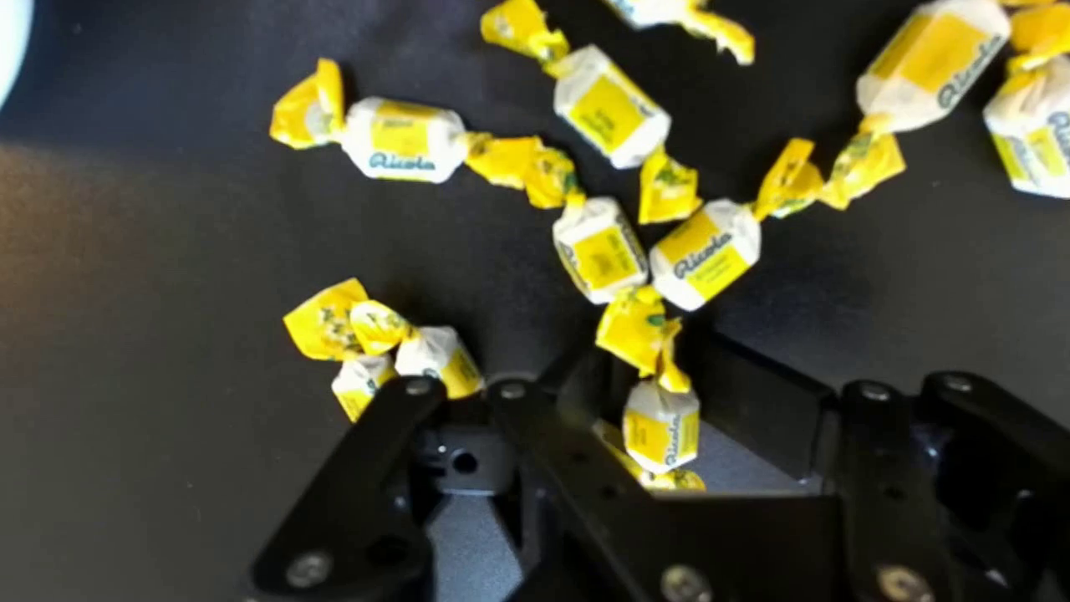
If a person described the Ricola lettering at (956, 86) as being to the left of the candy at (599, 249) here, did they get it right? No.
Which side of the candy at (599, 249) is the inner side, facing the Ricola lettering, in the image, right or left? Right.
